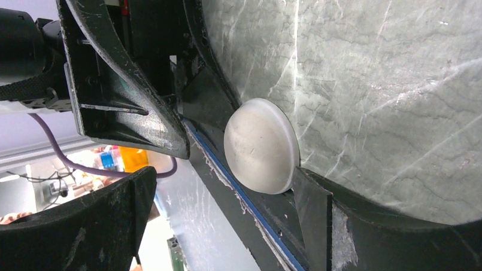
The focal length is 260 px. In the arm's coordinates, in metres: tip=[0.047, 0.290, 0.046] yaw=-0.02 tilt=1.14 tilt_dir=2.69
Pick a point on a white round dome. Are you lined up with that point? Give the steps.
White round dome: pixel (262, 155)
Spot straight below the gripper: (260, 164)
Gap right in the picture ~ -0.001 m
Gap up in the picture ~ 0.006 m
Picture right, in the arm's axes = (cos(yaw), sin(yaw)) = (cos(-0.02), sin(-0.02)) = (1.000, -0.020)
Picture up, in the arm's axes = (-sin(yaw), cos(yaw)) = (0.020, 1.000)
Move = gap right * picture right + gap up * picture up = -0.001 * (1.000, -0.020) + 0.006 * (0.020, 1.000) = (-0.001, 0.006) m
Target = tip + move = (0.047, 0.290) + (-0.001, 0.006) = (0.046, 0.296) m
Length of the move = sqrt((-0.001)**2 + 0.006**2) = 0.006 m
Lined up (within 0.02 m)? 0.006 < 0.02, so yes
